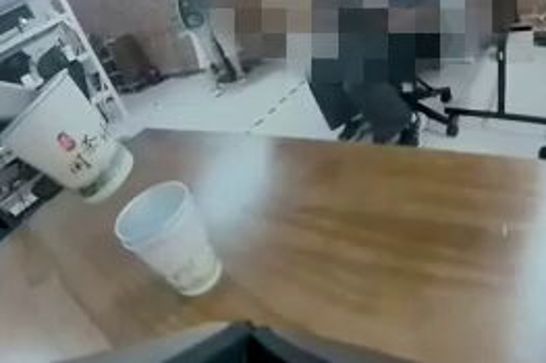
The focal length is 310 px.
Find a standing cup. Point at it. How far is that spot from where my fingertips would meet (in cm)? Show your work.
Where the fingertips would meet: pixel (228, 309), depth ≈ 10.7 cm
Standing cup: pixel (171, 237), depth ≈ 25.5 cm
Forward = object depth - fingertip depth = 25.5 - 10.7 = 14.8 cm
Right of the fingertips ≈ -5.7 cm
Down from the fingertips ≈ 1.0 cm
Total distance = √(forward² + right² + down²) = √(14.8² + (-5.7)² + 1.0²) = 15.9 cm
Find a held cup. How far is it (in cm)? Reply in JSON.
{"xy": [63, 140], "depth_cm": 20.1}
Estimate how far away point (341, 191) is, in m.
0.349
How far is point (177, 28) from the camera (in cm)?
429.2
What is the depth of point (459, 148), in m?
1.331
